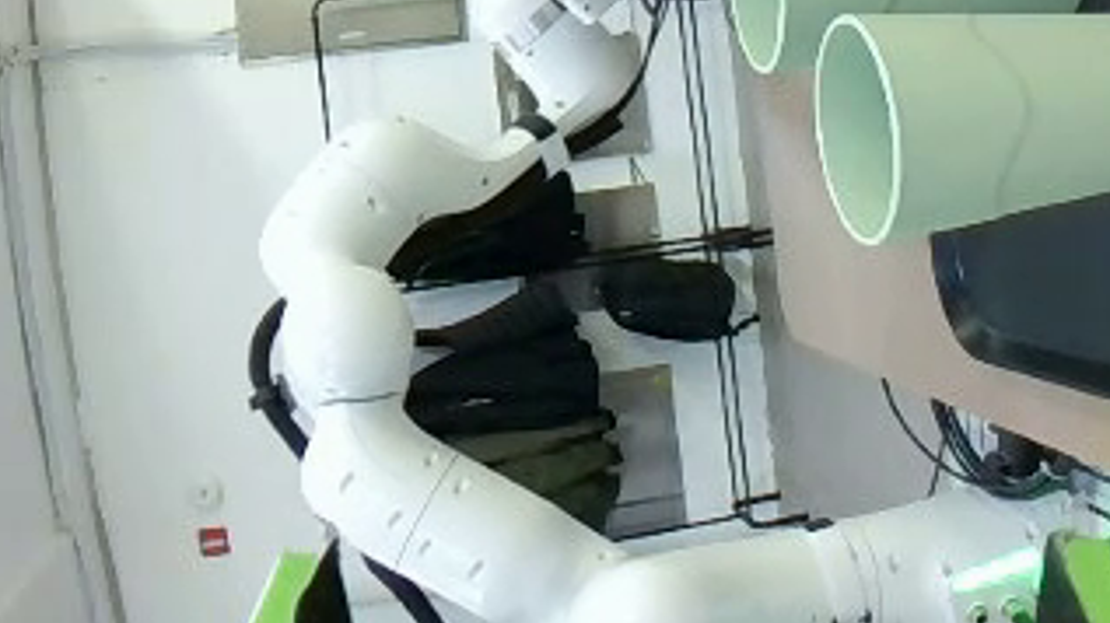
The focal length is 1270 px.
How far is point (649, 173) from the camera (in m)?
4.308
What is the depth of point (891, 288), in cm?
91.0
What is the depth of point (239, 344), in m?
4.099
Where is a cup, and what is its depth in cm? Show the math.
Location: (992, 113)
Edges: (1031, 15), (1031, 208)
Span in pixels = 208 − 15 = 193 px
True span ≈ 7.2 cm
Distance = focal length × true span ÷ span in pixels = 1270 × 7.2 ÷ 193 = 47.4 cm
